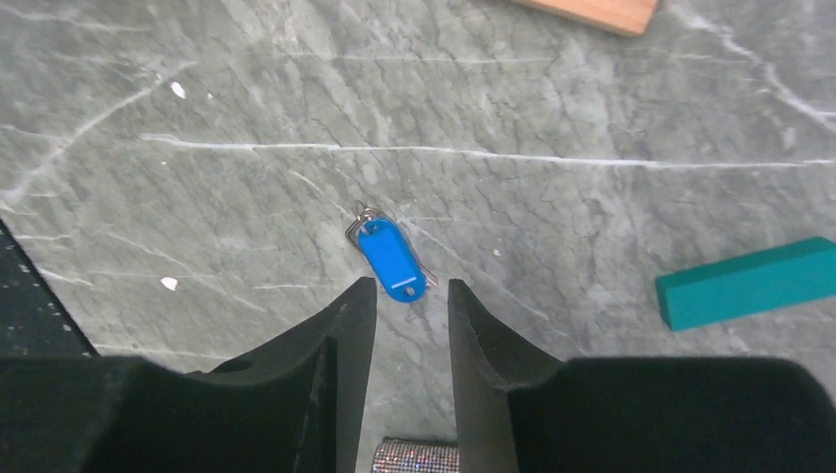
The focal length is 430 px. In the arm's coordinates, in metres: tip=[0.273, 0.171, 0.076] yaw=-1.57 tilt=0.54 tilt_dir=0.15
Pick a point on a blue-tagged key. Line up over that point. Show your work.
Blue-tagged key: pixel (373, 234)
Where the gripper would land: (427, 226)
Error right in the picture ≈ -0.027 m
Error up in the picture ≈ -0.004 m
Picture right, in the arm's axes = (cos(yaw), sin(yaw)) = (cos(-1.57), sin(-1.57)) = (0.001, -1.000)
Picture up, in the arm's axes = (-sin(yaw), cos(yaw)) = (1.000, 0.001)
Move = error right × picture right + error up × picture up = -0.027 × (0.001, -1.000) + (-0.004) × (1.000, 0.001) = (-0.004, 0.027) m
Target = tip + move = (0.273, 0.171) + (-0.004, 0.027) = (0.269, 0.198) m
Distance to move = √((-0.004)² + 0.027²) = 0.027 m
Lined up to begin with (within 0.02 m)? 0.027 ≥ 0.02, so no
